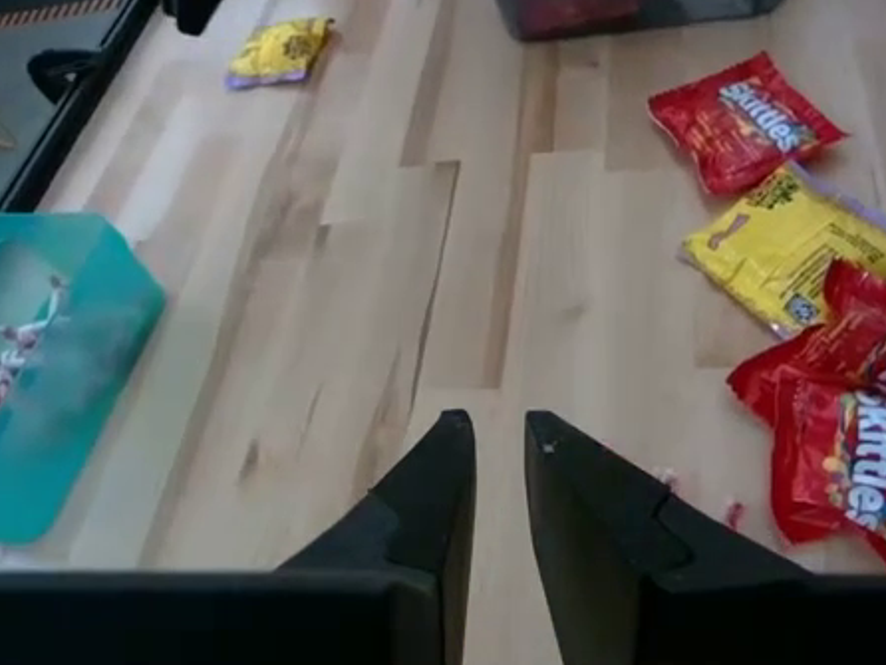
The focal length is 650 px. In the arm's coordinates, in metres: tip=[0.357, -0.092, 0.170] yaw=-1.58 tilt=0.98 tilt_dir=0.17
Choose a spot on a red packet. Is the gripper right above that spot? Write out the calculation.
Red packet: at (738, 118)
Spot straight below the gripper: (581, 624)
Offset right in the picture: about 0.114 m
Offset up in the picture: about 0.240 m
Picture right, in the arm's axes = (cos(yaw), sin(yaw)) = (cos(-1.58), sin(-1.58)) = (-0.009, -1.000)
Picture up, in the arm's axes = (-sin(yaw), cos(yaw)) = (1.000, -0.009)
Move = offset right * picture right + offset up * picture up = 0.114 * (-0.009, -1.000) + 0.240 * (1.000, -0.009) = (0.239, -0.116) m
Target = tip + move = (0.357, -0.092) + (0.239, -0.116) = (0.596, -0.208) m
Distance to move = sqrt(0.239^2 + (-0.116)^2) = 0.266 m
Lined up (within 0.02 m)? 0.266 >= 0.02, so no
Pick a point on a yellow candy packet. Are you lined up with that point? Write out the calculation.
Yellow candy packet: at (795, 227)
Spot straight below the gripper: (581, 624)
Offset right in the picture: about 0.117 m
Offset up in the picture: about 0.154 m
Picture right, in the arm's axes = (cos(yaw), sin(yaw)) = (cos(-1.58), sin(-1.58)) = (-0.009, -1.000)
Picture up, in the arm's axes = (-sin(yaw), cos(yaw)) = (1.000, -0.009)
Move = offset right * picture right + offset up * picture up = 0.117 * (-0.009, -1.000) + 0.154 * (1.000, -0.009) = (0.153, -0.118) m
Target = tip + move = (0.357, -0.092) + (0.153, -0.118) = (0.510, -0.210) m
Distance to move = sqrt(0.153^2 + (-0.118)^2) = 0.193 m
Lined up (within 0.02 m)? 0.193 >= 0.02, so no
